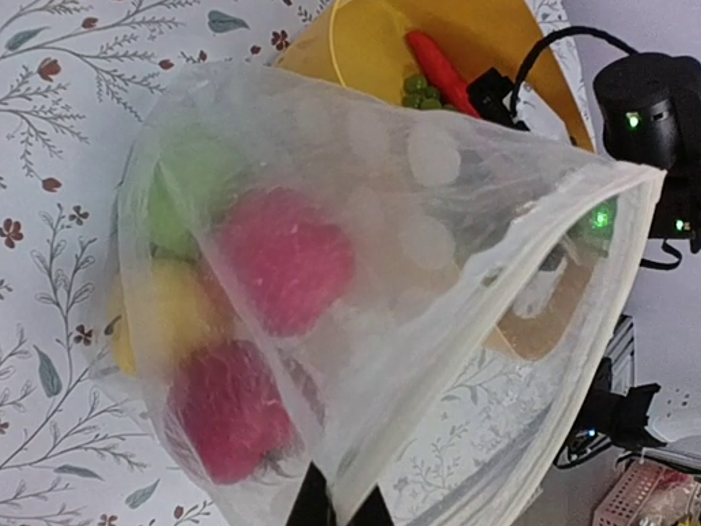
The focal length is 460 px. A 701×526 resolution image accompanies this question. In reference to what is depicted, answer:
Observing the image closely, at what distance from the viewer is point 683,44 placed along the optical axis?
0.494 meters

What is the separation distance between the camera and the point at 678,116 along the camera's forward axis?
206mm

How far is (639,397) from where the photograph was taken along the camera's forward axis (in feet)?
1.715

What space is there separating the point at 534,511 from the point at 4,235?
0.707 metres

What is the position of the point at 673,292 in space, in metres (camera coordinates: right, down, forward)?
(0.547, 0.058, 0.659)

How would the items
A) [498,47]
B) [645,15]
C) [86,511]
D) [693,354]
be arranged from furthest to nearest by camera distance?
[693,354] > [645,15] > [498,47] > [86,511]

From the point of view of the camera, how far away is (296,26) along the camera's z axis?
1.079 ft

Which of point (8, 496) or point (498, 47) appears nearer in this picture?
point (8, 496)

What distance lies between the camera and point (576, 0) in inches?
23.30

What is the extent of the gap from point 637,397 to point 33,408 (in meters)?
0.656

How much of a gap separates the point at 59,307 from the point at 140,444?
0.358ft

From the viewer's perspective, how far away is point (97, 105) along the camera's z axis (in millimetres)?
253

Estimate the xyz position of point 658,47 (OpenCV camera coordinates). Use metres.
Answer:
(0.455, -0.306, 0.526)

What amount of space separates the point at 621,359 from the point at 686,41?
533 mm

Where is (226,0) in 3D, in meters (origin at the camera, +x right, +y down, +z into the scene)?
(-0.091, -0.192, 0.295)

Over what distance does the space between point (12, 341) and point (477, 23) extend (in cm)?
42.2

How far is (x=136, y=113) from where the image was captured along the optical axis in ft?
0.879

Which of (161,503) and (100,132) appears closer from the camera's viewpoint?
(100,132)

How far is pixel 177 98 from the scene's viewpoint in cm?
26.8

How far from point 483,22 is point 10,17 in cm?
36.0

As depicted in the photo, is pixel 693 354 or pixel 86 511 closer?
pixel 86 511

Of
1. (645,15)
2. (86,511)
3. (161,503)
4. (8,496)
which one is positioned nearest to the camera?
(8,496)

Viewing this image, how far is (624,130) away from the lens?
226 millimetres
